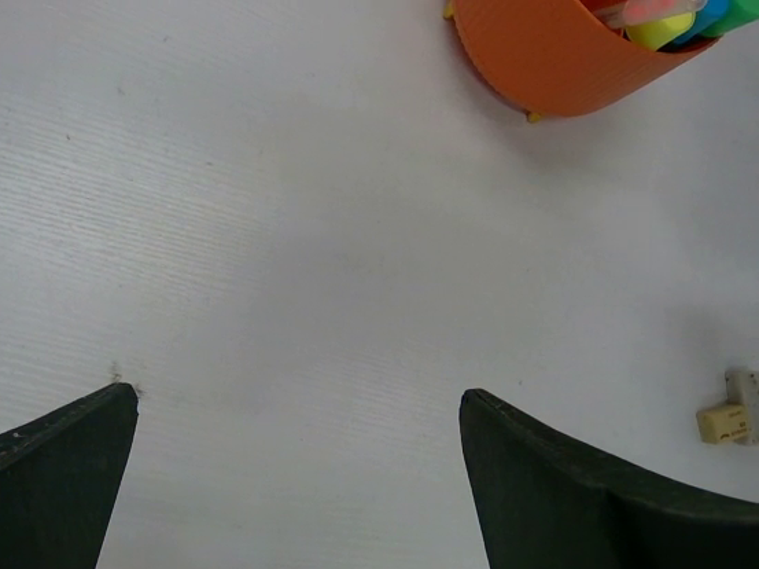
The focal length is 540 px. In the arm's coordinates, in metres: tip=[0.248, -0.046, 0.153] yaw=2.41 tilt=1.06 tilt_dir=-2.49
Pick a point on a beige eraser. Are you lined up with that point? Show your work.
Beige eraser: at (726, 422)
Where the gripper would land if lowered straight down: (216, 403)
Gap right in the picture ≈ 0.354 m
Gap up in the picture ≈ -0.009 m
Picture right, in the arm's axes = (cos(yaw), sin(yaw)) = (cos(2.41), sin(2.41)) = (-0.744, 0.668)
Picture up, in the arm's axes = (-sin(yaw), cos(yaw)) = (-0.668, -0.744)
Move = gap right * picture right + gap up * picture up = 0.354 * (-0.744, 0.668) + (-0.009) * (-0.668, -0.744) = (-0.257, 0.243) m
Target = tip + move = (0.248, -0.046) + (-0.257, 0.243) = (-0.009, 0.197) m
Length of the move = sqrt((-0.257)^2 + 0.243^2) = 0.354 m
Lined up (within 0.02 m)? 0.354 >= 0.02, so no
